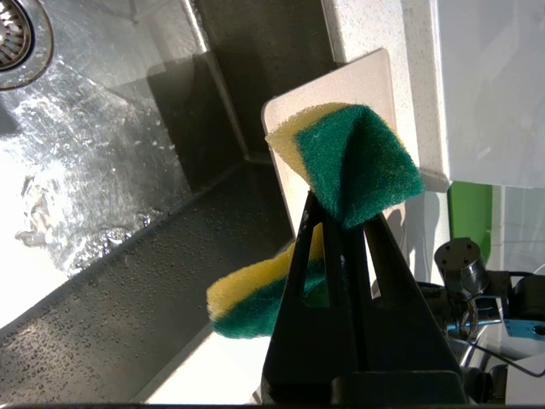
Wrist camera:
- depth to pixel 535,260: 97 cm.
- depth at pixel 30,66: 41 cm.
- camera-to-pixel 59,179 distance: 43 cm.
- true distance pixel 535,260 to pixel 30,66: 118 cm.
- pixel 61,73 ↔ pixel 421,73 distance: 46 cm.
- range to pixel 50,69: 42 cm.
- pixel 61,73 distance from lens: 43 cm.
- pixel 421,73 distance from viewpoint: 53 cm.
